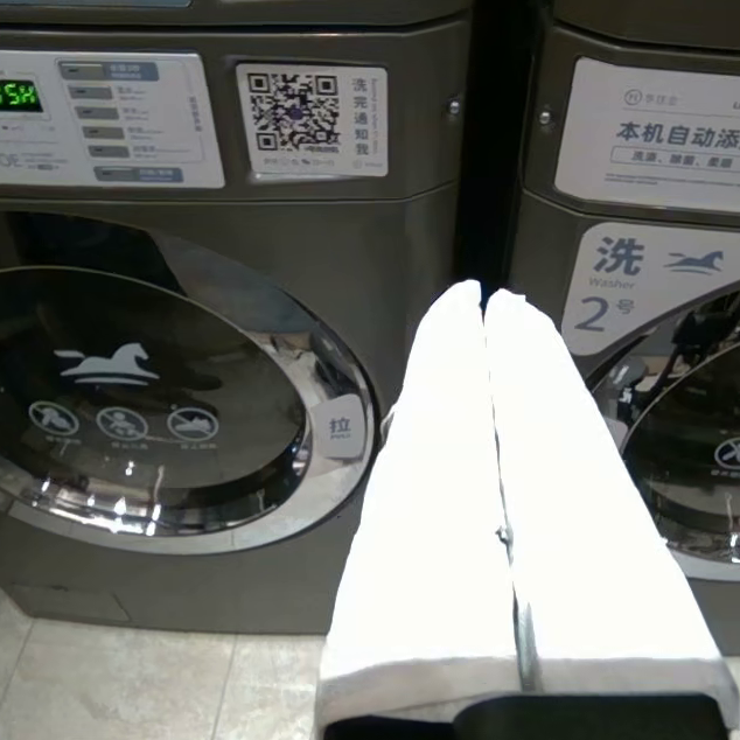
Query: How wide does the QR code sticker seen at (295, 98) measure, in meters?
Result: 0.062 m
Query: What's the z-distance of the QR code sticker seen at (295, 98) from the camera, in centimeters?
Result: 52.1 cm
